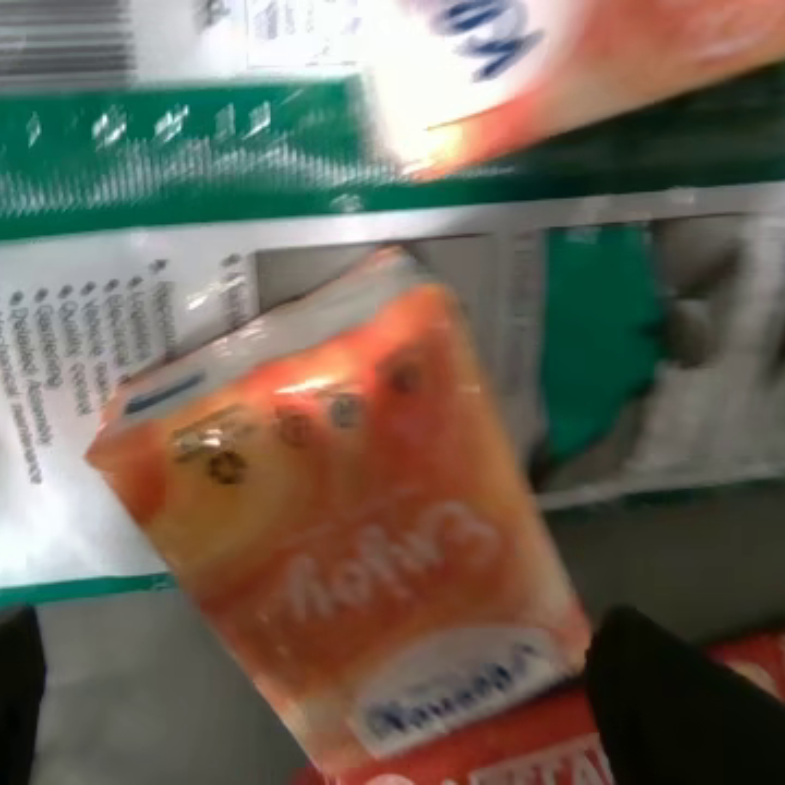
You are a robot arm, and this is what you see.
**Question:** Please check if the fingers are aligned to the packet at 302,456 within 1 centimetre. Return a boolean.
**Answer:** false

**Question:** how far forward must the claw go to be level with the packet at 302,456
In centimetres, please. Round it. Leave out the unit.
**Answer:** 1

